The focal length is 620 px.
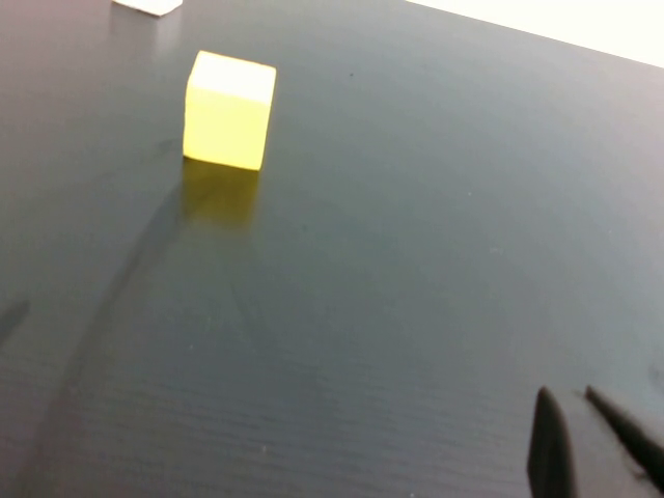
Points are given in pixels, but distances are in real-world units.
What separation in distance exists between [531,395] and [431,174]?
0.138 metres

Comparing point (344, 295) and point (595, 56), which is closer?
point (344, 295)

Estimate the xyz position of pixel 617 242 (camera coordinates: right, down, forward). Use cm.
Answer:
(14.8, -0.7, 31.9)

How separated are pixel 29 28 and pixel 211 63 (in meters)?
0.134

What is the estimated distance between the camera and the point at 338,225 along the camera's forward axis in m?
0.277

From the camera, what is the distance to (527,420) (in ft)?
0.719

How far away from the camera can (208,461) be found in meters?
0.181

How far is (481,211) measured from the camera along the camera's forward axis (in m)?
0.313

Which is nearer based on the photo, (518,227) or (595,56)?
(518,227)

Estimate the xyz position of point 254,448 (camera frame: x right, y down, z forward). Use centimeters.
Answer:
(-2.1, 5.7, 18.7)

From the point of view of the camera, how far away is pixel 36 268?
0.719 feet

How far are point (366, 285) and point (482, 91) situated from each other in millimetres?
231

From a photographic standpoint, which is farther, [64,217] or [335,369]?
[64,217]

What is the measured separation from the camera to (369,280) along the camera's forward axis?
0.834 feet

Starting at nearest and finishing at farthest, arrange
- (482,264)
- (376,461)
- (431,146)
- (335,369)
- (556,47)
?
1. (376,461)
2. (335,369)
3. (482,264)
4. (431,146)
5. (556,47)

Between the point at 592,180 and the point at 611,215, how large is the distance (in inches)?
1.32

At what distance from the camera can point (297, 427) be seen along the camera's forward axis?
0.641 ft

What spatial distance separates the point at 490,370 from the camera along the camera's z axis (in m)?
0.232

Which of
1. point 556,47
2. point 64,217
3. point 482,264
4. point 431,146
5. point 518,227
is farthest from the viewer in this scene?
point 556,47

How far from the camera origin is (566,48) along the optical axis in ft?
1.752

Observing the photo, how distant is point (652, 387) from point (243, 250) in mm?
169

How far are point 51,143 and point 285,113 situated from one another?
0.402 ft

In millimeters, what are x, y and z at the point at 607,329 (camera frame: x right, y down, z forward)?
(119, 31, 266)
